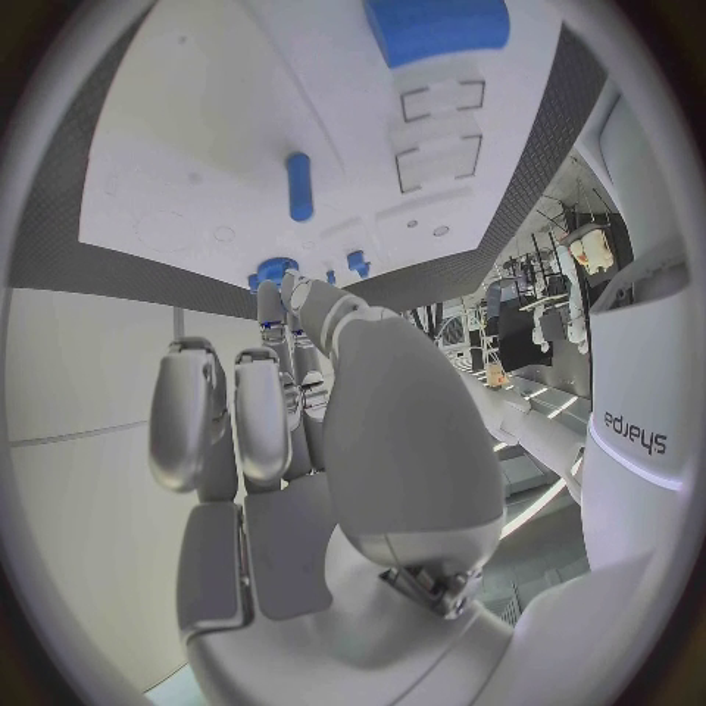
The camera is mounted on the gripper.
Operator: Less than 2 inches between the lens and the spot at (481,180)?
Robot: no
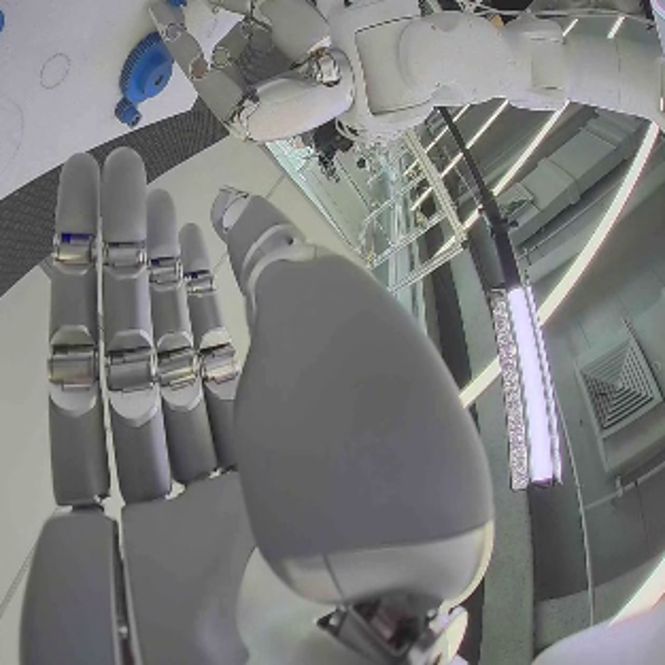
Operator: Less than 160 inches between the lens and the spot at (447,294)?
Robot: yes
